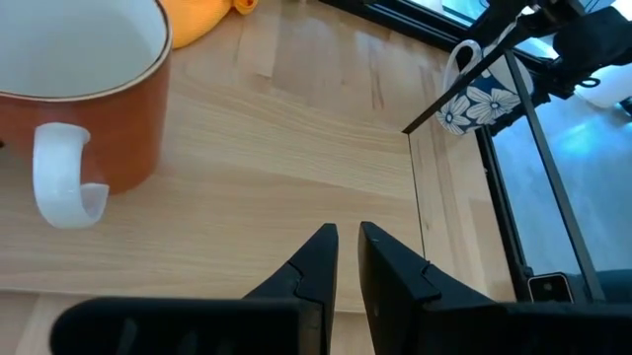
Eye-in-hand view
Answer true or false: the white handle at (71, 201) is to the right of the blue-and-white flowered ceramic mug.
false
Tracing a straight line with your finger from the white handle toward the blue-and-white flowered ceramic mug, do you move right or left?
right
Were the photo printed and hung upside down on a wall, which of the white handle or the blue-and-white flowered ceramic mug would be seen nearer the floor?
the blue-and-white flowered ceramic mug
